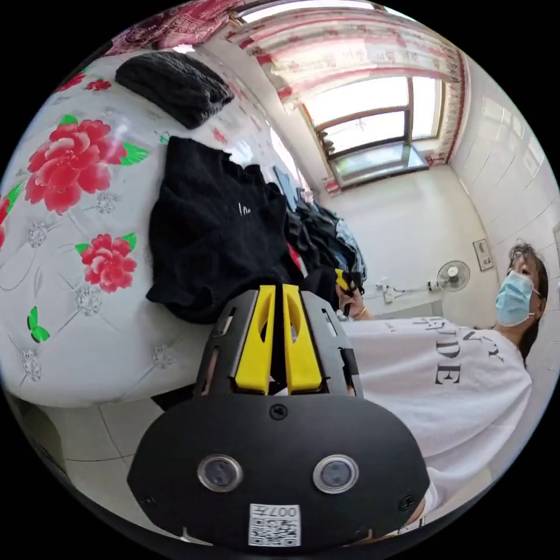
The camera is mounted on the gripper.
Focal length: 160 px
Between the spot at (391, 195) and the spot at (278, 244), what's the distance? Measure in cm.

about 276.5 cm

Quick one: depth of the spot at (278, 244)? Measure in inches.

about 23.6 in

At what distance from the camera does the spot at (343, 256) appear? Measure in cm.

about 110.1 cm

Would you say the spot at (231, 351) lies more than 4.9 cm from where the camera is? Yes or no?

yes

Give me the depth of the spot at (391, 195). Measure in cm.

about 215.3 cm

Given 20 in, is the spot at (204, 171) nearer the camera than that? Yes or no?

yes

